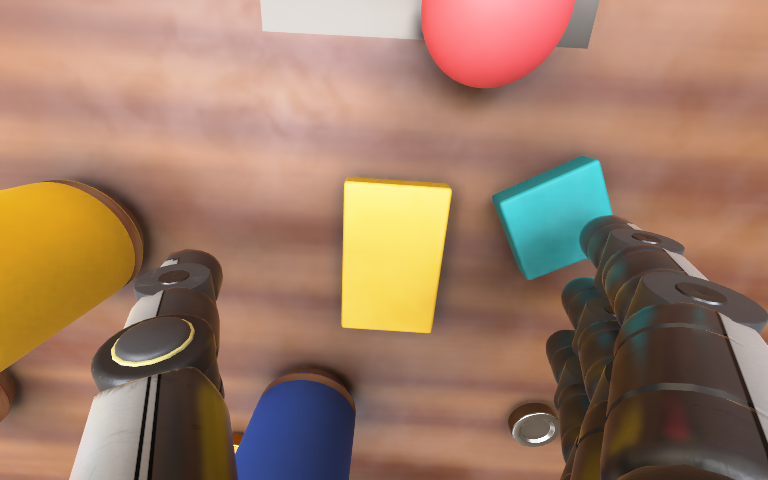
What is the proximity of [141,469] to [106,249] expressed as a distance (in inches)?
5.44

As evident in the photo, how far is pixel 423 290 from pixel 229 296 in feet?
0.397

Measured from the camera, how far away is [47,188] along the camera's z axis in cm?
15.5

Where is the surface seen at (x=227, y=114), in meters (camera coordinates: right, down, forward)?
(-0.079, -0.063, 0.167)

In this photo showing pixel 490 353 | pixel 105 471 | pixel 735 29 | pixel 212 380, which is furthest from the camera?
pixel 490 353

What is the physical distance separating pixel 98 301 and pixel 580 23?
26.4 cm

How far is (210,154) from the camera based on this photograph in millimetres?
175

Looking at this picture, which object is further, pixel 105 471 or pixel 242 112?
pixel 242 112

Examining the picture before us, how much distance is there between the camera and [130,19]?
0.499 ft

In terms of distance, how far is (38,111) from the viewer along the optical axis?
16.8 centimetres

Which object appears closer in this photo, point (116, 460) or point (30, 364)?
point (116, 460)

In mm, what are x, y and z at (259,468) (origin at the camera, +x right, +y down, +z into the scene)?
(-60, 110, 159)

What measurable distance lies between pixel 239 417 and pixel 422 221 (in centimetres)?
20.6

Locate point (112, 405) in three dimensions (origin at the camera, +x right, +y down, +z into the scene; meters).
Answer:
(-0.061, 0.037, 0.075)

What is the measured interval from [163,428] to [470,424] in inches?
9.09

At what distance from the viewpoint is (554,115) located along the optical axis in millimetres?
164

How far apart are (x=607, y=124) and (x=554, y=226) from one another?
2.22 inches

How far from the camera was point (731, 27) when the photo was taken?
0.489 ft

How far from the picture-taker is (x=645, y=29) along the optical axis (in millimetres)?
150

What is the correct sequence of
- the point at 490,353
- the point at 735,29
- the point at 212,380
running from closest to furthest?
the point at 212,380 → the point at 735,29 → the point at 490,353

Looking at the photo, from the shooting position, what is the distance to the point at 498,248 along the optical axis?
0.631 ft

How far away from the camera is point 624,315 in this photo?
9.4 cm

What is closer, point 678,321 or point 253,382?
point 678,321
